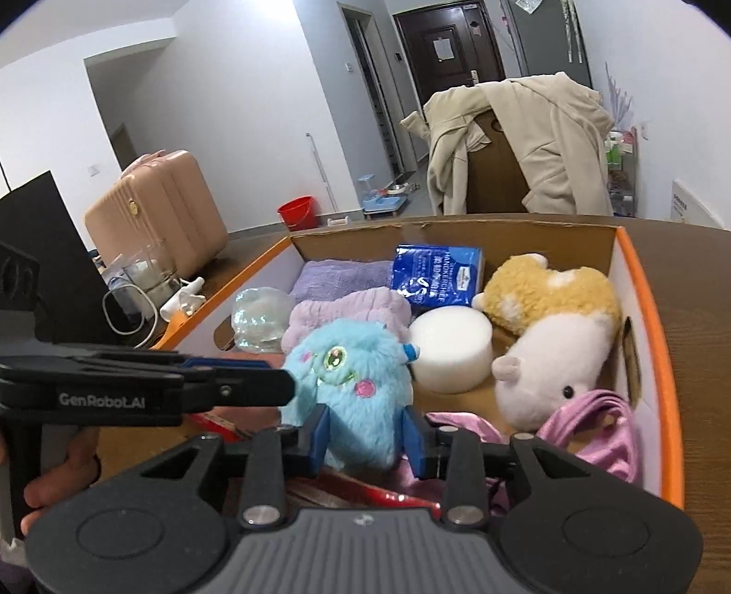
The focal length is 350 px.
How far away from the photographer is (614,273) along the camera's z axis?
0.21 m

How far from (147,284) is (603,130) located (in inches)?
40.87

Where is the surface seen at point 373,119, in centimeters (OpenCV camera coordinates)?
(7.2, -171.8, 304.3)

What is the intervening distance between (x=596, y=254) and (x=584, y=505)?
237mm

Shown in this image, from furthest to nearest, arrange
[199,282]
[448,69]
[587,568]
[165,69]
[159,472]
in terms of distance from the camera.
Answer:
[448,69] > [165,69] > [199,282] > [159,472] > [587,568]

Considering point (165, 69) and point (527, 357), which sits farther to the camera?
point (165, 69)

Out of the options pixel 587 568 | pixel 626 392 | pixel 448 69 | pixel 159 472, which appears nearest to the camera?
pixel 587 568

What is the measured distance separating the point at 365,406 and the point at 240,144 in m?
3.29

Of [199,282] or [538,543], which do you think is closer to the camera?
[538,543]

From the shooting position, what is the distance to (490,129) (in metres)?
0.82

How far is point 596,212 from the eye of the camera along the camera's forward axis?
0.72 metres

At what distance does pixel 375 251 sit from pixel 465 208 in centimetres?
67.8

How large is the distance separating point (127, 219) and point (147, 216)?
0.183ft

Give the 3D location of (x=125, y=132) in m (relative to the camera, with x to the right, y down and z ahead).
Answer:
(-3.009, -2.177, 3.246)

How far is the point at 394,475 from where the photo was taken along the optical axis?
12.7 centimetres

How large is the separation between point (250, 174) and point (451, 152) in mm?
2631

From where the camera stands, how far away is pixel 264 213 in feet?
10.61

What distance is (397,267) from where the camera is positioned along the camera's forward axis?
294mm

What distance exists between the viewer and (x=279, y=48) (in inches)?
84.91

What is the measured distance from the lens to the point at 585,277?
188mm

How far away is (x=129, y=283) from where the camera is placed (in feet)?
1.52

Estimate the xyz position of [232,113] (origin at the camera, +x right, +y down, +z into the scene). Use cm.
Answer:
(-119.1, -169.4, 266.5)
